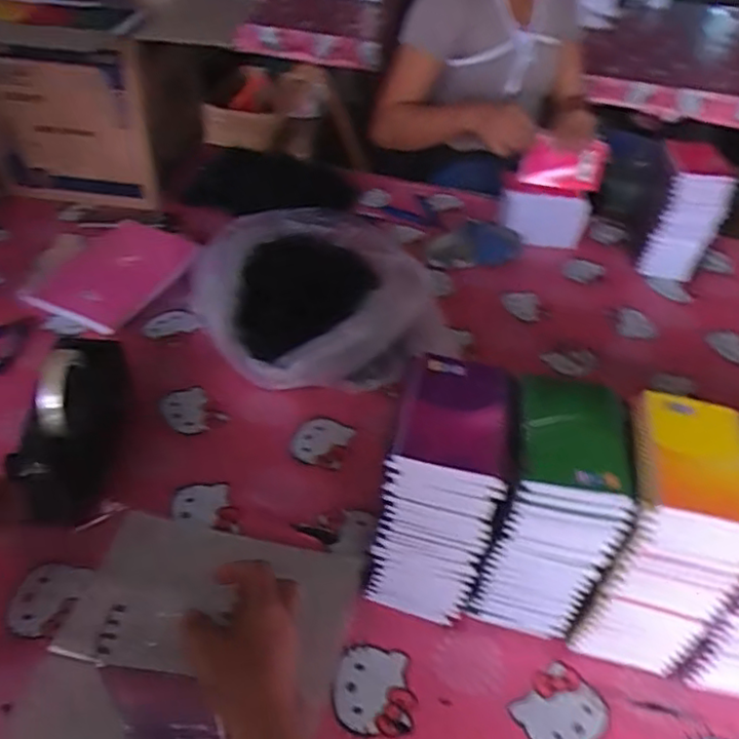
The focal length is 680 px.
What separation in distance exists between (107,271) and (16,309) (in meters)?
0.14

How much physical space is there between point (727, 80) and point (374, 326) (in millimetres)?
2203

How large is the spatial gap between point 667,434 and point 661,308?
621 millimetres

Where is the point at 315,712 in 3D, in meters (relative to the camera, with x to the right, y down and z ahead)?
(-0.047, 0.298, 0.587)

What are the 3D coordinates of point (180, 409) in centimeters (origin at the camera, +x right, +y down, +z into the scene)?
(-23.9, 5.0, 85.2)

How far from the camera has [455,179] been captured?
4.524 ft

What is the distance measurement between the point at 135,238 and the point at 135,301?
5.42 inches

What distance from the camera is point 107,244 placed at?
1.11 m

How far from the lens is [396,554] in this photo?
61.5cm

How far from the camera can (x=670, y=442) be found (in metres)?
0.57

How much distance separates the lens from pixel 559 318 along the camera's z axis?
1082mm

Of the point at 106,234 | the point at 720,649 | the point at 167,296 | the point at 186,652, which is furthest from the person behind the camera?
the point at 106,234

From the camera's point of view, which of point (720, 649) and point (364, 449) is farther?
point (364, 449)

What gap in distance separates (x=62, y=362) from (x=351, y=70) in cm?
188.9

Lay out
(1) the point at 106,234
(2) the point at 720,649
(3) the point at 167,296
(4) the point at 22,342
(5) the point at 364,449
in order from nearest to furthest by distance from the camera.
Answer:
(2) the point at 720,649 < (5) the point at 364,449 < (4) the point at 22,342 < (3) the point at 167,296 < (1) the point at 106,234

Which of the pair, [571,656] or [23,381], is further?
[23,381]

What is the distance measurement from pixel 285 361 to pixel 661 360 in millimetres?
586

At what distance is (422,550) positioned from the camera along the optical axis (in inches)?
23.72

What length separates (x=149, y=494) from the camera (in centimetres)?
75.9

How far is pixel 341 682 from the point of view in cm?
61.6

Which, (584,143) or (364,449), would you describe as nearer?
(364,449)

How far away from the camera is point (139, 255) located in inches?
42.55

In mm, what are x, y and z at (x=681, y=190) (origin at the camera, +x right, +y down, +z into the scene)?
(501, -288, 1088)
